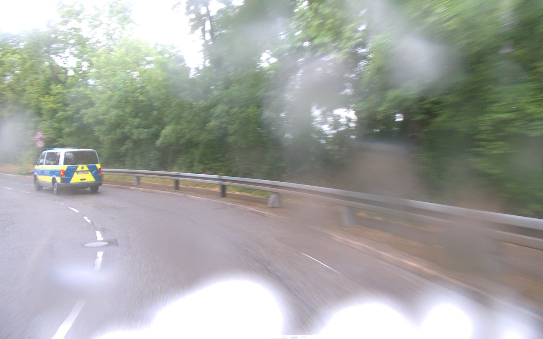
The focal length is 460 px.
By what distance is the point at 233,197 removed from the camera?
643 inches

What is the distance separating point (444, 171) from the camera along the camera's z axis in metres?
10.1

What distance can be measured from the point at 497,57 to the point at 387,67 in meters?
2.04

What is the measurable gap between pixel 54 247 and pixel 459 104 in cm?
917

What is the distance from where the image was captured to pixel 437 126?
1013 cm

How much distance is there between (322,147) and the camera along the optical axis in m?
17.1

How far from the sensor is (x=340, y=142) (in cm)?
1651

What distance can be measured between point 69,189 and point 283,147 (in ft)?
30.4

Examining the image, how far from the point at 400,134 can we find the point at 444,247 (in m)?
6.35

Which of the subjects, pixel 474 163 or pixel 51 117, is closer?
pixel 474 163

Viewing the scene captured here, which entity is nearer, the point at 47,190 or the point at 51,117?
the point at 47,190

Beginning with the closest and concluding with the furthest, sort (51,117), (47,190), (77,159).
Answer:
(77,159) < (47,190) < (51,117)

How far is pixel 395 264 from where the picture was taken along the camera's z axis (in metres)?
6.60

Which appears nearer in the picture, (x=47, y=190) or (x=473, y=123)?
(x=473, y=123)

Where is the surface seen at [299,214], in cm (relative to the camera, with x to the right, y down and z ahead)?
(58, 113, 1127)

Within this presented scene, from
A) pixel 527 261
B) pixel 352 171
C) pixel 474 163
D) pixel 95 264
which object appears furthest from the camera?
pixel 352 171

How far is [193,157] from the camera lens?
2366 cm

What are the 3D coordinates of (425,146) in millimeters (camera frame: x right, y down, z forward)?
(3595, -462, 10974)

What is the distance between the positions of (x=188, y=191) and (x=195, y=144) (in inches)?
270

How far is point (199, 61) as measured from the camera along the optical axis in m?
22.3

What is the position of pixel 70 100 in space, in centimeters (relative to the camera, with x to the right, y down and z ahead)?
(-1563, -479, 3479)

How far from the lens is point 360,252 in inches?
294

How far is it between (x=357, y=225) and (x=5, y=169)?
40872 millimetres
